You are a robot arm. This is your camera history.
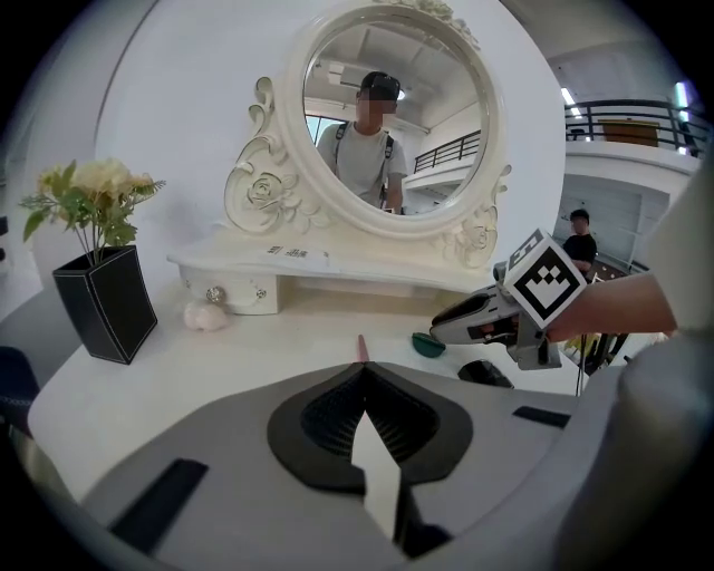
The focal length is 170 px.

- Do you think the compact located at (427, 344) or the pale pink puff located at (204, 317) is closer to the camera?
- The pale pink puff, by the look of it.
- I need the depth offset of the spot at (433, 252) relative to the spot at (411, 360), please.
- 16.5 cm behind.
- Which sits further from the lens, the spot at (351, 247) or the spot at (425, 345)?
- The spot at (351, 247) is the more distant one.
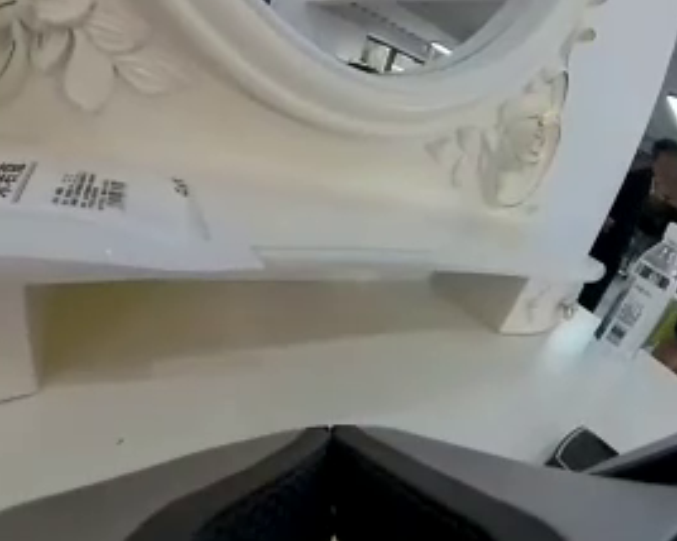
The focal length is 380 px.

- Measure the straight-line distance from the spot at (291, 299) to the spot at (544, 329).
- Estimated: 29.8 cm.
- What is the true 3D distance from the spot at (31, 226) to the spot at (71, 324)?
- I get 11.8 cm.
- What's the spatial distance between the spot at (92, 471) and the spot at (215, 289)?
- Just about 16.8 cm.
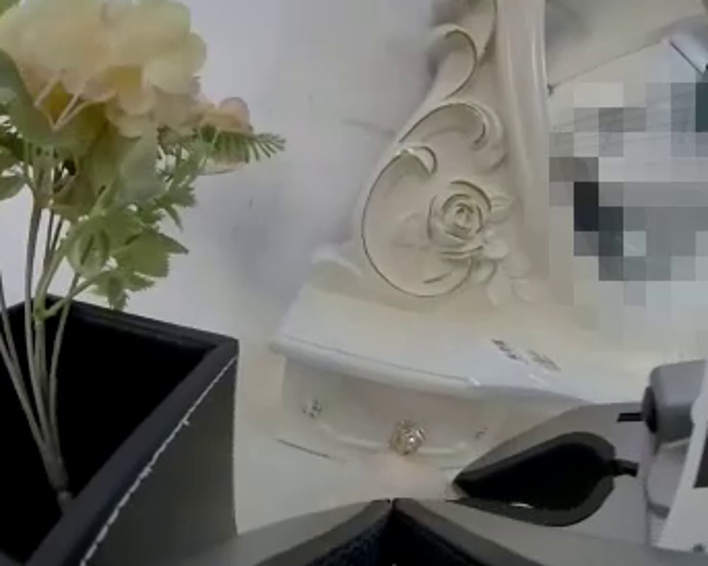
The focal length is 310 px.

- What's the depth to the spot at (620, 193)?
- 30.3 cm or so.
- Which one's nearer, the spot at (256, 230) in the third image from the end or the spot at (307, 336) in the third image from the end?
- Closer: the spot at (307, 336) in the third image from the end
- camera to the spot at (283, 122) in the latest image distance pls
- Somewhere near 27.4 cm.
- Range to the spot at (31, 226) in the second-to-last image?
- 10.7 cm from the camera.
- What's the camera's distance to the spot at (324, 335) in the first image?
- Estimated at 23.8 cm.
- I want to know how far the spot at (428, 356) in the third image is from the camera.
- 19.5 cm from the camera.
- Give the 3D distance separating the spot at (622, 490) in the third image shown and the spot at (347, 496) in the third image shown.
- Best guess: 15.3 cm.
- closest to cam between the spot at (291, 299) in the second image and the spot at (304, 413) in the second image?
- The spot at (304, 413) in the second image is closer.
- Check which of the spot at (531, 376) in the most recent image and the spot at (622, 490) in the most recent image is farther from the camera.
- My answer is the spot at (531, 376) in the most recent image.
